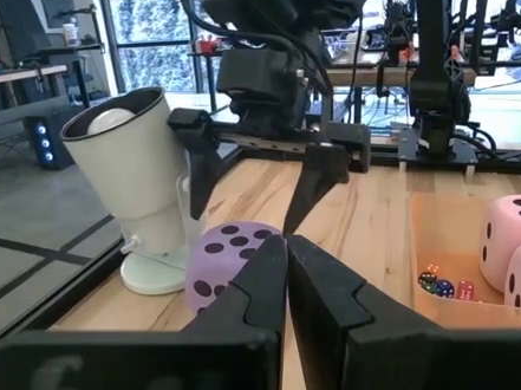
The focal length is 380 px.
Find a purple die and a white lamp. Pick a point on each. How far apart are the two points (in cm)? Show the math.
Purple die: at (229, 242), depth: about 33.9 cm
White lamp: at (118, 140), depth: about 32.5 cm
Offset across the image: about 12.9 cm
Depth offset = 33.9 - 32.5 = 1.4 cm
Straight-line distance = sqrt(offset across the image^2 + depth offset^2) = sqrt(12.9^2 + 1.4^2) = 13.0 cm
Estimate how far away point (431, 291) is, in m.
0.360
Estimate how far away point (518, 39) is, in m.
2.010
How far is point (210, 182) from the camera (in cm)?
35.3
